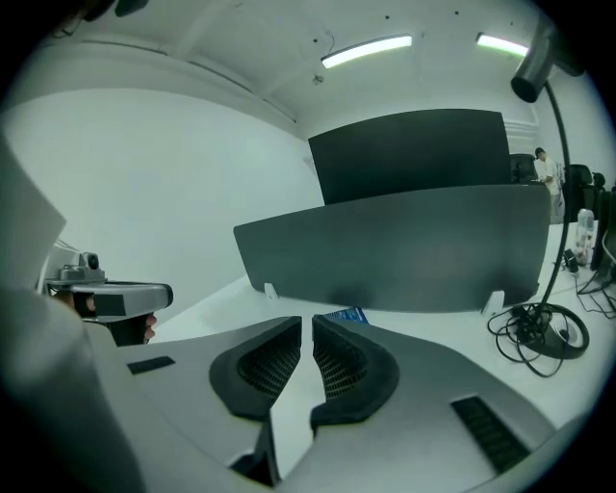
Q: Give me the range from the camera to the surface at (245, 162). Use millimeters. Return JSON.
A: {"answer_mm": 1556}
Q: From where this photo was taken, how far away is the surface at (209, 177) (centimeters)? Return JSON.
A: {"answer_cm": 116.7}
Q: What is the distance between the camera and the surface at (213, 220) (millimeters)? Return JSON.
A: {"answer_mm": 1198}
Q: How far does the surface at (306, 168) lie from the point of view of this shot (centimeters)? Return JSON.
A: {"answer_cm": 287.2}
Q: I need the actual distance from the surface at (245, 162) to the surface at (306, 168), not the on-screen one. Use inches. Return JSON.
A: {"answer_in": 64.4}
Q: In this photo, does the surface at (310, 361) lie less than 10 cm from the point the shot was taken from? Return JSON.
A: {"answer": false}
